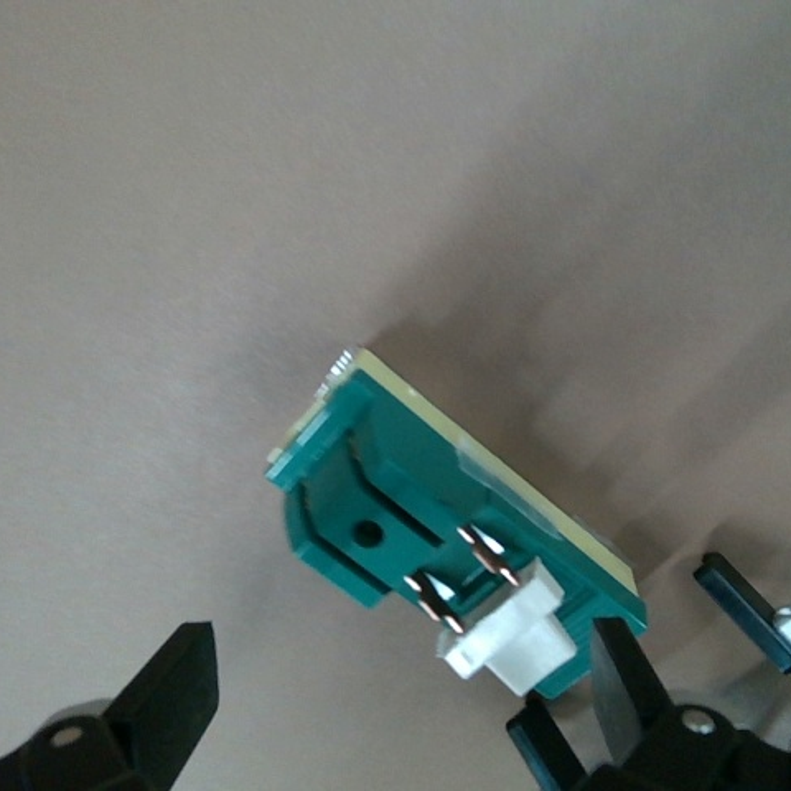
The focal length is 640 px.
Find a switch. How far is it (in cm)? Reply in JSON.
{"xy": [412, 495], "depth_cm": 16.0}
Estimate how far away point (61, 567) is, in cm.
23.4
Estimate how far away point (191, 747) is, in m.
0.135
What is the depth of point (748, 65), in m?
0.161
